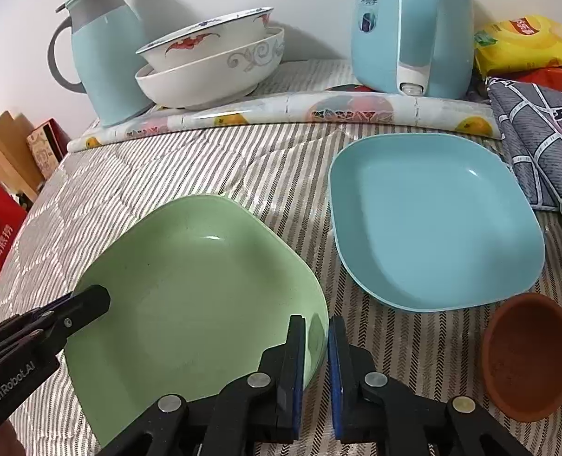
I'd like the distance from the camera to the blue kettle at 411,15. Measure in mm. 157 millimeters
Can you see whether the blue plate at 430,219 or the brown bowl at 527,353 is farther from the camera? The blue plate
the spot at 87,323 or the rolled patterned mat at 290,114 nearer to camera The spot at 87,323
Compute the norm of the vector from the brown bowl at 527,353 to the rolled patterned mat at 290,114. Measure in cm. 27.7 centimeters
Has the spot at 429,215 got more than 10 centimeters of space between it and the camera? Yes
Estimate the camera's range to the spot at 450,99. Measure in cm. 22.7 centimeters
